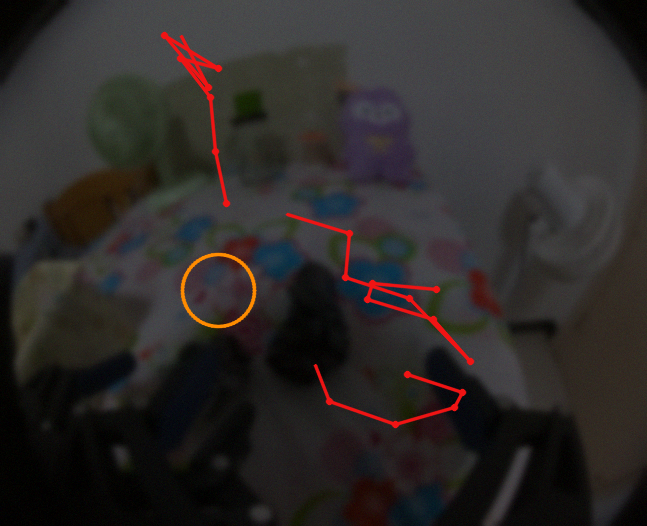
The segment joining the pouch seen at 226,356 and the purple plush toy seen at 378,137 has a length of 40 centimetres.
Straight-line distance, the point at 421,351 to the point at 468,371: 4 centimetres.
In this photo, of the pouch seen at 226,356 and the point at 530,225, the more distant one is the point at 530,225.
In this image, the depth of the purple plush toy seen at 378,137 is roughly 38 centimetres.
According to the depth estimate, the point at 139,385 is 16 centimetres from the camera.
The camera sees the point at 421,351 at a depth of 18 centimetres.
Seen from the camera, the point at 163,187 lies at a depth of 49 centimetres.
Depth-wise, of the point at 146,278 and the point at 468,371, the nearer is the point at 468,371.
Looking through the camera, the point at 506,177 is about 48 centimetres away.
